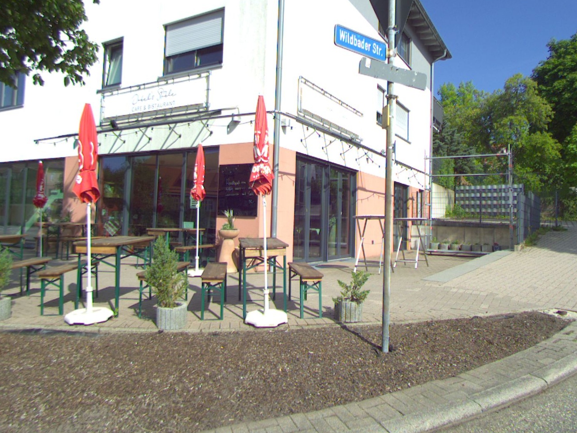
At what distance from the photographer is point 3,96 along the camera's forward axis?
14.4 metres

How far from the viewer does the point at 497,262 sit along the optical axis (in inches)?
346

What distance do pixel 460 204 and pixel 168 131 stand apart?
18.8 meters

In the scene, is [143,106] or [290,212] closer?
[290,212]

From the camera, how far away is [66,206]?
38.9 ft

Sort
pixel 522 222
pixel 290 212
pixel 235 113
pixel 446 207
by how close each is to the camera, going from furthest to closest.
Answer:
1. pixel 446 207
2. pixel 522 222
3. pixel 290 212
4. pixel 235 113

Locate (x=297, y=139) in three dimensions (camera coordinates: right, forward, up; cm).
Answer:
(20, 968, 164)

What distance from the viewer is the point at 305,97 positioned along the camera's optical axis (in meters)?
9.77

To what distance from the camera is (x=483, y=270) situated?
310 inches

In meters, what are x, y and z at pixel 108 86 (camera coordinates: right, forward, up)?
(-4.70, 11.33, 3.27)

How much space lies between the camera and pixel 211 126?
30.3ft

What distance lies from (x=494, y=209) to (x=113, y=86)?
65.2 ft

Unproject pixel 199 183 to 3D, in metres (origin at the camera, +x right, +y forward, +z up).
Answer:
(-1.60, 7.83, 0.57)

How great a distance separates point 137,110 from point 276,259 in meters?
4.90

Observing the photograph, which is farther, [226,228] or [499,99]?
[499,99]

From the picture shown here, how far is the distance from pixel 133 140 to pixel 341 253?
23.1ft

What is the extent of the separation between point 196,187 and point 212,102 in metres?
2.31

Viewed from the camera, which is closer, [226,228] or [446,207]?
[226,228]

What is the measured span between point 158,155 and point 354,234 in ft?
19.1

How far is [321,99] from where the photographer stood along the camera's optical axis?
1044cm

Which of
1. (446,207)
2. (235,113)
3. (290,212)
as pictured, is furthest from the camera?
(446,207)

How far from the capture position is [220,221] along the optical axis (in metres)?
9.05

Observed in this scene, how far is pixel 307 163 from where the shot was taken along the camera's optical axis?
34.2 feet
